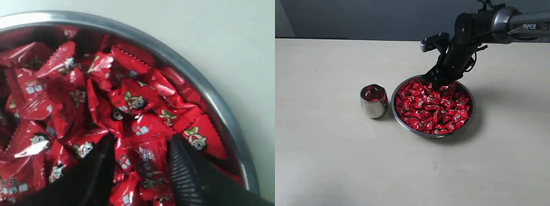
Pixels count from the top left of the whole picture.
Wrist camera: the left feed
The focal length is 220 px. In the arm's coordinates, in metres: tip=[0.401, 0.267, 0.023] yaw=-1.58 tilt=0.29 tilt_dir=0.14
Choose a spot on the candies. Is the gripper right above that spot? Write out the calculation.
Candies: at (132, 101)
Spot straight below the gripper: (144, 139)
Gap right in the image ~ -0.008 m
Gap up in the image ~ 0.025 m
Image right, in the arm's axes = (cos(yaw), sin(yaw)) = (cos(-1.58), sin(-1.58)) = (-0.009, -1.000)
Image up, in the arm's axes = (-sin(yaw), cos(yaw)) = (1.000, -0.009)
Move = gap right * image right + gap up * image up = -0.008 * (-0.009, -1.000) + 0.025 * (1.000, -0.009) = (0.025, 0.008) m
Target = tip + move = (0.401, 0.267) + (0.025, 0.008) = (0.426, 0.275) m
Length of the move = sqrt(0.025**2 + 0.008**2) = 0.026 m
Lined up (within 0.02 m)? 0.026 >= 0.02, so no
